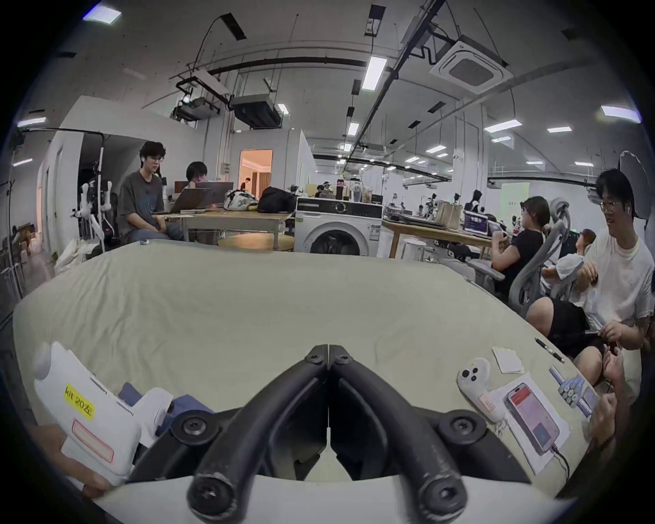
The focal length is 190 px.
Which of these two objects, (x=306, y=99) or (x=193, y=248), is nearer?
(x=193, y=248)

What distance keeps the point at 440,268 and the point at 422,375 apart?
826 mm

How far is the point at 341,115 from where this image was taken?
248.42 inches

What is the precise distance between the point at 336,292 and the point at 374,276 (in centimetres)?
22.9

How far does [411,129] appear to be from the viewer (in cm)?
674.3

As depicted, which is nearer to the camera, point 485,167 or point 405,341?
point 405,341

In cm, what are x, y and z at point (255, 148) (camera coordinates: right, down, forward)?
(-230.8, -362.6, 523.3)

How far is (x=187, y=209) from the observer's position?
110.5 cm

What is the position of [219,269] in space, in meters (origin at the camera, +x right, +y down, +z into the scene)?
(-0.407, 0.027, 0.660)

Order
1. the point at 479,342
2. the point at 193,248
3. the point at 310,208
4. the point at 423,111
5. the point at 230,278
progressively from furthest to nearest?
the point at 423,111
the point at 310,208
the point at 193,248
the point at 230,278
the point at 479,342

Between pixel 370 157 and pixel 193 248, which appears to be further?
pixel 370 157

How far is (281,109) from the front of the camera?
19.258 feet

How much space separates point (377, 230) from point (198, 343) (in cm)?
120.1

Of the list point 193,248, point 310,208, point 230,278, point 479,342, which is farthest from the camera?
point 310,208

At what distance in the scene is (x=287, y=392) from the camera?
0.210 feet

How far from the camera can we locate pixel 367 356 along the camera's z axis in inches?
13.15

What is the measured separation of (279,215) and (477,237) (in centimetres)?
151.5

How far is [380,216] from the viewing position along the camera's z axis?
125.4cm

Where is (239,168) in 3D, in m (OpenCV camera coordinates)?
(-2.832, -3.054, 5.408)

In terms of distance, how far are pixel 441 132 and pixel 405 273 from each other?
25.101 feet

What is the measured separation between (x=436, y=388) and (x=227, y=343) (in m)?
0.39

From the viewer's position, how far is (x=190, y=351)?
273 mm

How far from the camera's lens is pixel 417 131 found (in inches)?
259.14
